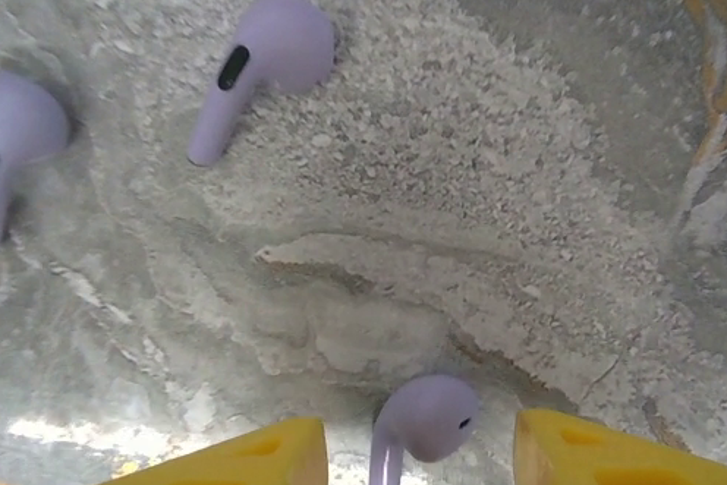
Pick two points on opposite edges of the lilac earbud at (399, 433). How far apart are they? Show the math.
Real span ≈ 1.3 cm
Opposite edges: (378, 415), (431, 462)
Apparent span = √((431 - 378)² + (462 - 415)²) = 71 px
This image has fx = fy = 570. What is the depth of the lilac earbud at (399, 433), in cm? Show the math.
Distance from the camera = focal length × real span / apparent span = 570 × 1.3 / 71 = 10.4 cm
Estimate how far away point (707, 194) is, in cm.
10.7
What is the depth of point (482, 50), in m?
0.103
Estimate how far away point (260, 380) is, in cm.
11.0
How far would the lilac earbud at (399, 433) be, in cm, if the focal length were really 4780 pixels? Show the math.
Distance from the camera = focal length × real span / apparent span = 4780 × 1.3 / 71 = 87.5 cm
